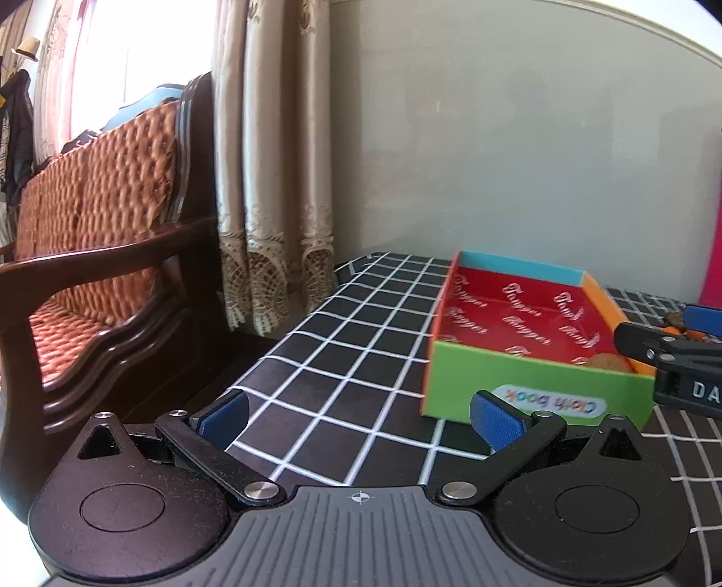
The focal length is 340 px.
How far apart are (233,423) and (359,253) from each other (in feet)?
1.912

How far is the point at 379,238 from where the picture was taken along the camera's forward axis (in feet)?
2.123

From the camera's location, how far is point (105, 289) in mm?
656

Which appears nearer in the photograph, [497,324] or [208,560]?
[208,560]

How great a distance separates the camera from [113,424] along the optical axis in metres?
0.074

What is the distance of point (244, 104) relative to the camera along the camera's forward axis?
0.449 meters

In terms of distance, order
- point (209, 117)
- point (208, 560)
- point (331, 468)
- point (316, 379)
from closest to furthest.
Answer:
1. point (208, 560)
2. point (331, 468)
3. point (316, 379)
4. point (209, 117)

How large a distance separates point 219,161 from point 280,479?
0.513 m

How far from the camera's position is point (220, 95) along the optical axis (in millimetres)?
449

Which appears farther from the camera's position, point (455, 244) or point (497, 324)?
point (455, 244)

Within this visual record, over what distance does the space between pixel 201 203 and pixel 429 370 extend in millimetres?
587

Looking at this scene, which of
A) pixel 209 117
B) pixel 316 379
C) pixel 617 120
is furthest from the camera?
pixel 209 117

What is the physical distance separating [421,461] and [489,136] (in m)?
0.543

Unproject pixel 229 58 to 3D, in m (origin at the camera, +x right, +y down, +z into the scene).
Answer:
(-0.225, -0.433, 0.421)

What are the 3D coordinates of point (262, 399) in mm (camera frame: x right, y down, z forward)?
(-72, 64, 234)

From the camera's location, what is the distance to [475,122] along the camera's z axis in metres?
0.502

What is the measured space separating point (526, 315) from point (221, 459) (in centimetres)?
37.2

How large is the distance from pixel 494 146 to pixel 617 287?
35.2 centimetres

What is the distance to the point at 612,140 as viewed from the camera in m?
0.417

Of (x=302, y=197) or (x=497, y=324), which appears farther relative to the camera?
(x=302, y=197)

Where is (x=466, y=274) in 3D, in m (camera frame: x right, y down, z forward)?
(0.130, -0.047, 0.405)

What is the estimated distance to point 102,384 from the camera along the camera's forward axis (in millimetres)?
434

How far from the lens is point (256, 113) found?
453 mm
